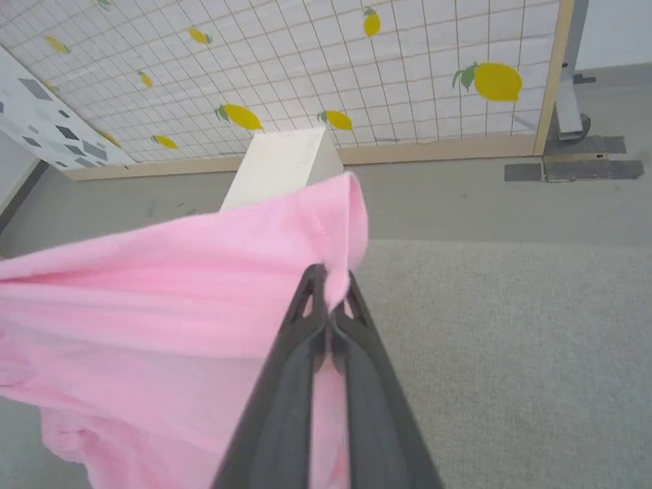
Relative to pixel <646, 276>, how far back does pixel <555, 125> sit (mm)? about 463 millimetres
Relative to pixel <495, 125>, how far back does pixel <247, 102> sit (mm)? about 116 millimetres
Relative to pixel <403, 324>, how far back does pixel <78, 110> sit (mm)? about 703 millimetres
